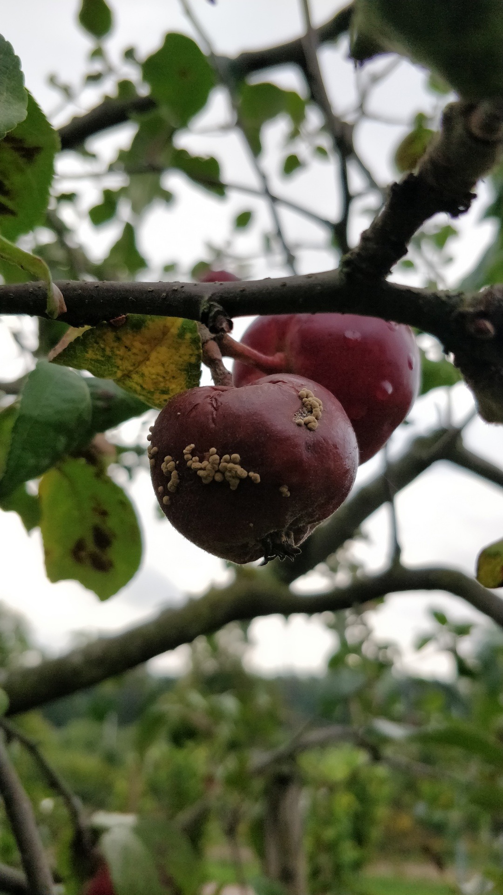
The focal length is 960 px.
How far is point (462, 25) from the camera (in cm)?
25.4
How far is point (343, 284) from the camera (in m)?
0.295
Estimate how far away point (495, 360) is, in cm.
30.2
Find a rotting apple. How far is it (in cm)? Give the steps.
Location: (252, 465)
Edges: (154, 487), (354, 440)
Size in pixels = √((354 − 154)² + (487 − 440)²) = 205 px
Real size ≈ 6.2 cm
Distance from the camera = focal length × real size / size in pixels = 960 × 6.2 / 205 = 29.0 cm
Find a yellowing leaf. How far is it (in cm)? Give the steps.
Location: (140, 355)
Edges: (64, 350), (200, 361)
Size in pixels = √((200 − 64)² + (361 − 350)²) = 136 px
Real size ≈ 4.4 cm
Distance from the camera = focal length × real size / size in pixels = 960 × 4.4 / 136 = 31.1 cm
